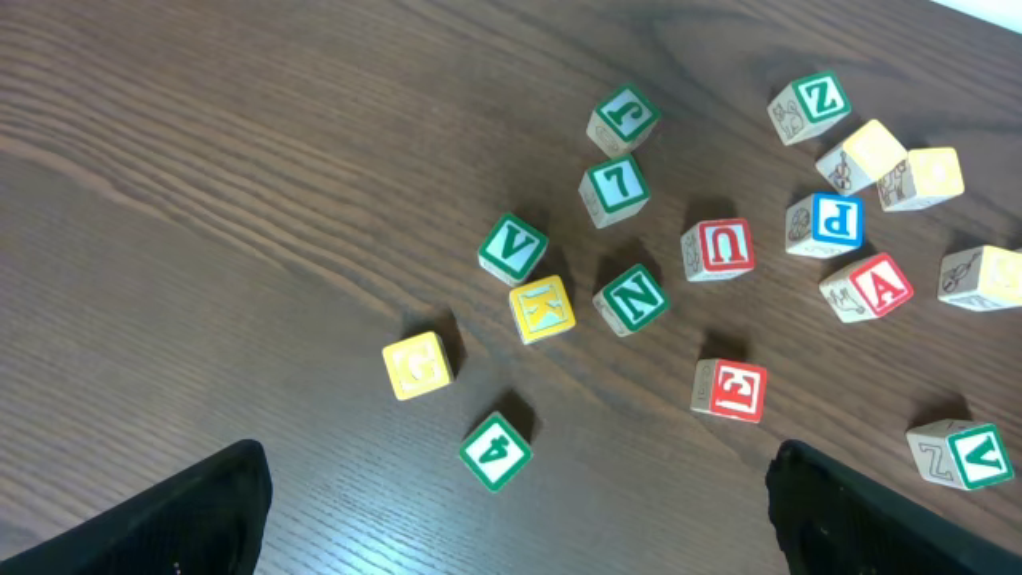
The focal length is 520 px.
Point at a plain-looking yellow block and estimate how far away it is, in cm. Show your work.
Pixel: (419, 366)
Edge pixels: (389, 375), (445, 356)
Apparent span = √((445 - 389)² + (375 - 356)²) = 59 px
True span ≈ 3.2 cm
Depth = focal length × true span / apparent span = 520 × 3.2 / 59 = 28.2 cm
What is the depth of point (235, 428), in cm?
30.2
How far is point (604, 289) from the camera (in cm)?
29.2
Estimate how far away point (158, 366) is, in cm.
30.7
